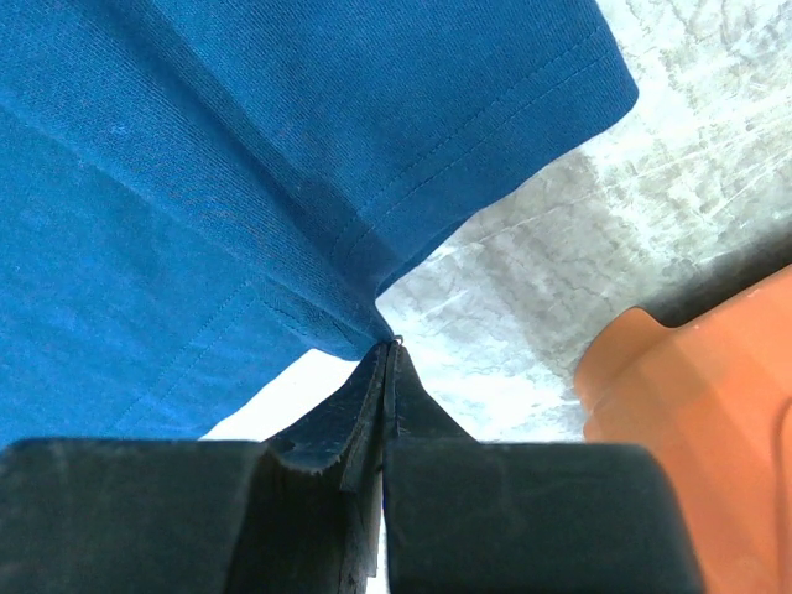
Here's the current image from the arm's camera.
### Give me the depth of the blue cloth at x=227, y=170. Round it.
It's 11 cm away.

### Relative to where the hand is now, is the blue cloth at x=227, y=170 left or right?
Left!

